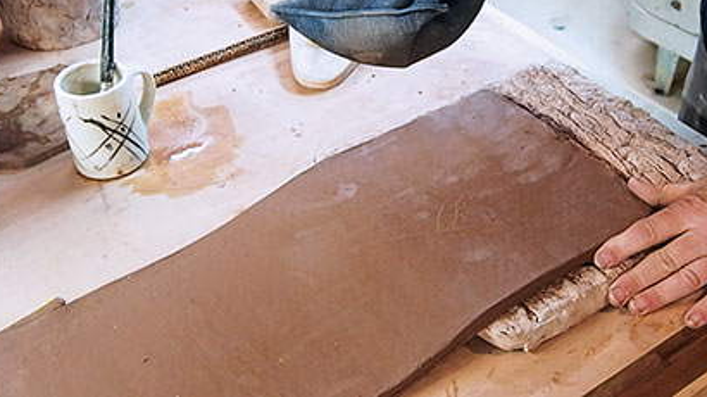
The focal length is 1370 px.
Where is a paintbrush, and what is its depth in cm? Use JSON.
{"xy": [107, 23], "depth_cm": 117.9}
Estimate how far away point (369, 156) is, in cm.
116.1
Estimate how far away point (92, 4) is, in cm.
135.7
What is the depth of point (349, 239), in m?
1.08
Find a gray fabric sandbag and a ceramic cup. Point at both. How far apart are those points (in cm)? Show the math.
Gray fabric sandbag: pixel (390, 7), depth: about 112.2 cm
Ceramic cup: pixel (106, 118), depth: about 115.3 cm
Gap in the image plane: about 25.8 cm
Depth gap = 115.3 - 112.2 = 3.1 cm
Distance = sqrt(gap in the image plane^2 + depth gap^2) = sqrt(25.8^2 + 3.1^2) = 26.0 cm
